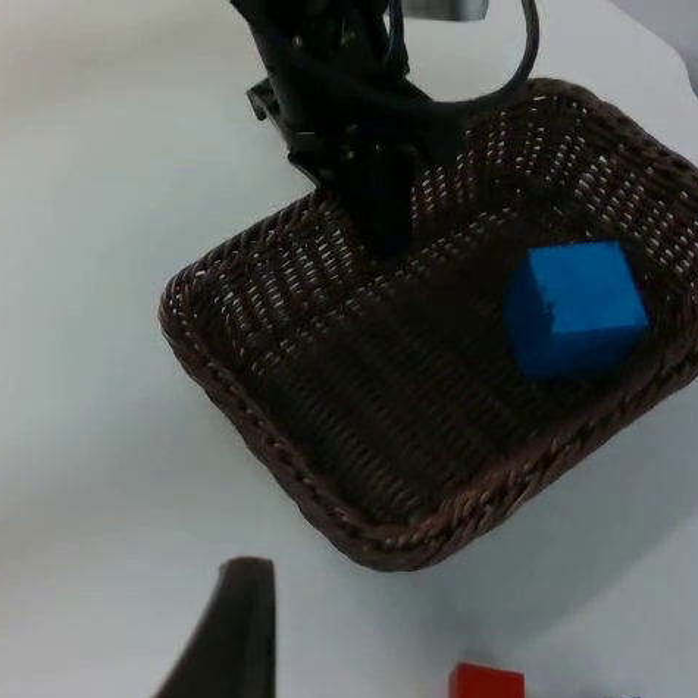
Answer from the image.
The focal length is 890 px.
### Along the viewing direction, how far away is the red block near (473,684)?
About 39.4 cm.

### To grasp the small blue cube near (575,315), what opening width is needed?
About 7.0 cm, judging by the image.

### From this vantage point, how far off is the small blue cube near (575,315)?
I'd estimate 44.5 cm.

